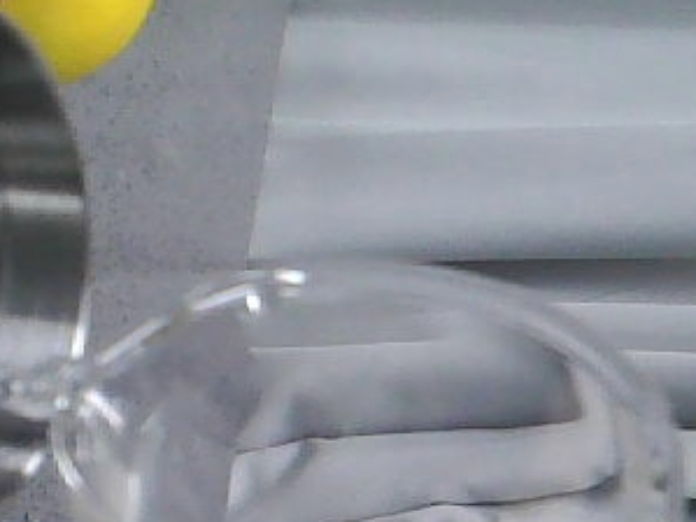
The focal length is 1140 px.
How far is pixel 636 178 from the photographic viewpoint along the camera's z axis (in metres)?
0.68

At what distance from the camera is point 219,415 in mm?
96

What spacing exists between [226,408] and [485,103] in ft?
2.22

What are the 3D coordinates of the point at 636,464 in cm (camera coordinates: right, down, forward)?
(3.2, 2.2, 12.3)

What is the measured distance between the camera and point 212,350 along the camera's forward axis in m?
0.09

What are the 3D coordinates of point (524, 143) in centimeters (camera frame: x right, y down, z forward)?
(10.9, -7.2, 70.8)

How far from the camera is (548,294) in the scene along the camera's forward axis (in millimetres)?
689

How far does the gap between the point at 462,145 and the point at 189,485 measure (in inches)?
24.93

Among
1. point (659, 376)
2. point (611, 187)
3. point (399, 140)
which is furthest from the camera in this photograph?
point (399, 140)

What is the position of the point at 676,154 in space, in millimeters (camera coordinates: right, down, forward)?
(195, -62, 680)

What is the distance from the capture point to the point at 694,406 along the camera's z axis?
0.61 meters

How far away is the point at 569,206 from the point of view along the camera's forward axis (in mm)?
683

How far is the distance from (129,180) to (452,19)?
1.146ft

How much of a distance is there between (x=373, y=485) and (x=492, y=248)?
581mm

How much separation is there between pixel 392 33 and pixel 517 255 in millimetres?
195

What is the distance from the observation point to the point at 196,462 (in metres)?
0.10

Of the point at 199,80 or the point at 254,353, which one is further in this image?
the point at 199,80

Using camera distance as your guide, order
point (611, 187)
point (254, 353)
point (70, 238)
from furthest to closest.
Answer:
point (611, 187), point (70, 238), point (254, 353)

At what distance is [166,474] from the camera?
0.296 ft

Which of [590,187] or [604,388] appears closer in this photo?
[604,388]

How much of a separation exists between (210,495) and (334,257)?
1.983 feet

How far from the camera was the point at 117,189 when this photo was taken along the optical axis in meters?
0.51

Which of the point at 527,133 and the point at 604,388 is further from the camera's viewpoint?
the point at 527,133
